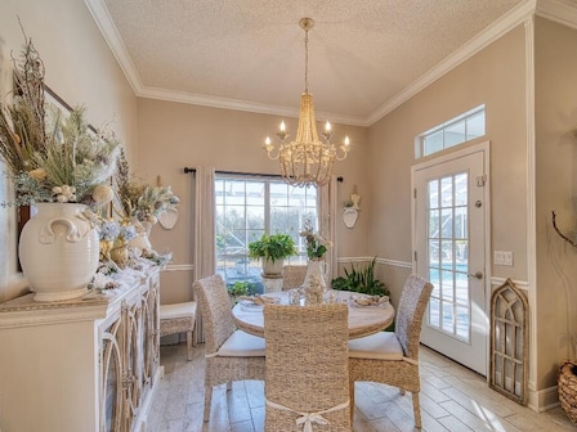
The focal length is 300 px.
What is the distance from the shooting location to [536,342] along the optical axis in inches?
82.7

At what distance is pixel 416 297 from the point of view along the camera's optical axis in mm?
2048

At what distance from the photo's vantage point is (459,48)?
9.11 ft

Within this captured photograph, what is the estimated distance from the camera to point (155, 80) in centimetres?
357

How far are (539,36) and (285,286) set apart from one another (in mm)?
2923

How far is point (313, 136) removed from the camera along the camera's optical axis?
7.89ft

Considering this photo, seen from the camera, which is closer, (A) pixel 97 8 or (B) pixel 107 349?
(B) pixel 107 349

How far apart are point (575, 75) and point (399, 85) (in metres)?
1.62

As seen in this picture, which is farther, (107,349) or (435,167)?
(435,167)

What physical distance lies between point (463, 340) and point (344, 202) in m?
2.33

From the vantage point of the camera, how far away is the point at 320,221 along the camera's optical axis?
13.8 feet

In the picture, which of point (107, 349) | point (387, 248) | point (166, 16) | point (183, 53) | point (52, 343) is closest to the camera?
point (52, 343)

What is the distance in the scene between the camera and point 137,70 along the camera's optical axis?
11.1 feet

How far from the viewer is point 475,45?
8.68 feet

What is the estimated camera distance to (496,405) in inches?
84.6

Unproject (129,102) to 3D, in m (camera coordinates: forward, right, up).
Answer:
(3.45, -1.70, 1.23)

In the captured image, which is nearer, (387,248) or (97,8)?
(97,8)

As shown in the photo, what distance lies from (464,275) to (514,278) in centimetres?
52

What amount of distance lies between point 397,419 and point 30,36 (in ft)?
10.3

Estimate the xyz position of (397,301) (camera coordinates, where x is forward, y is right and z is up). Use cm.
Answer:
(382, 146, -114)

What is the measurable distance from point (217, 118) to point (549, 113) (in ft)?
11.4

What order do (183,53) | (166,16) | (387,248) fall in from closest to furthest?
(166,16), (183,53), (387,248)

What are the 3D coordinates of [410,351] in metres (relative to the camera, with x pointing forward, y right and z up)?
(1.96, 0.84, -0.93)
